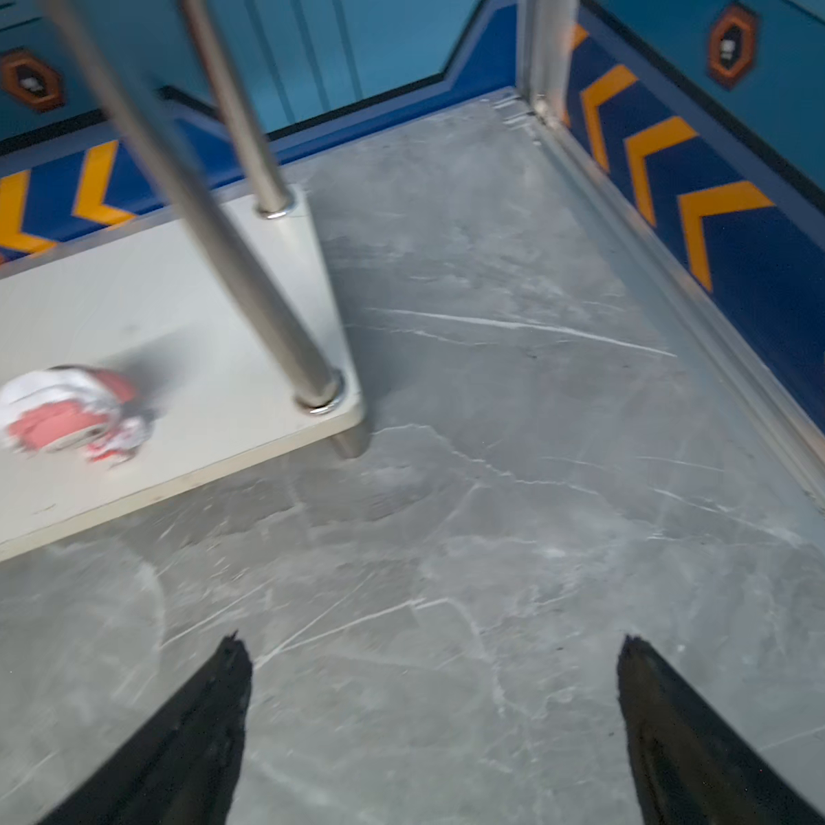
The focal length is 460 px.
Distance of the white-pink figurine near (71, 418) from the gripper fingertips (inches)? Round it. 8 inches
